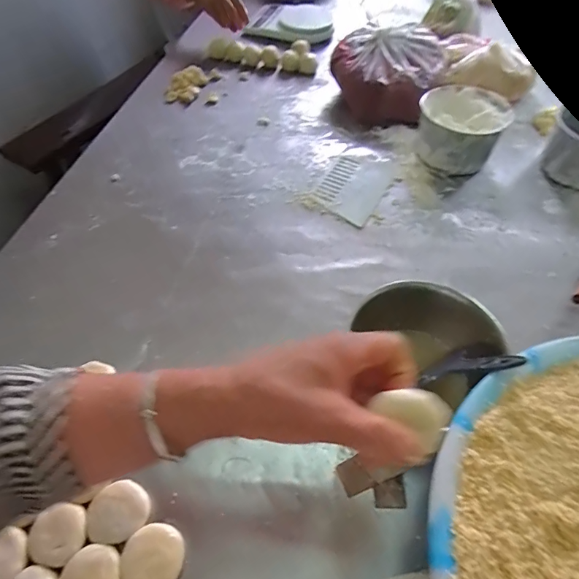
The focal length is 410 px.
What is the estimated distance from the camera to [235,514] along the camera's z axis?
429mm

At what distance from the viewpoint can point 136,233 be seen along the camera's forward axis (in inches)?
25.82

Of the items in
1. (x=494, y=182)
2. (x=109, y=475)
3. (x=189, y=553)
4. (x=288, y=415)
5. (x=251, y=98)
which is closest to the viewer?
(x=288, y=415)

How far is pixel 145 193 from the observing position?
708mm

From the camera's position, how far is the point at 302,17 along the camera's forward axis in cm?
101.6

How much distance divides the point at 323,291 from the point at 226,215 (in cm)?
21.2

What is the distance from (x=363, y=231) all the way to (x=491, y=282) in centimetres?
20.7

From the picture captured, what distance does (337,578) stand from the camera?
39.4 cm

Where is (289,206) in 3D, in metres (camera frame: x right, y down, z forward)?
(0.000, -0.137, 0.688)

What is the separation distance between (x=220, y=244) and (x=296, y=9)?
73.1 cm

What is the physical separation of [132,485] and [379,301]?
335 mm

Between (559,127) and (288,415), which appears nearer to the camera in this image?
(288,415)

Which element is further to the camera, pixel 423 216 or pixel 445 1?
pixel 445 1

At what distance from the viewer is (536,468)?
1.070 feet

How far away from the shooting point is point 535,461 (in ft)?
1.081

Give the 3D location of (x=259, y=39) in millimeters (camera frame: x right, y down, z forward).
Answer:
(-74, -619, 1032)

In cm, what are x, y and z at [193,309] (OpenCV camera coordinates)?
(-13.5, 2.9, 57.7)

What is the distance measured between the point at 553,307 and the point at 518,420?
0.915ft

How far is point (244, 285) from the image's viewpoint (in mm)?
600

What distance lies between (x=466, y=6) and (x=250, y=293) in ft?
2.538

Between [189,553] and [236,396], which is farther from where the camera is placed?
[189,553]

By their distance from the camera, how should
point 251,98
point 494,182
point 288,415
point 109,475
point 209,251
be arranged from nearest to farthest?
point 288,415
point 109,475
point 209,251
point 494,182
point 251,98

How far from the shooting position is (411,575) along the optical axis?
390mm
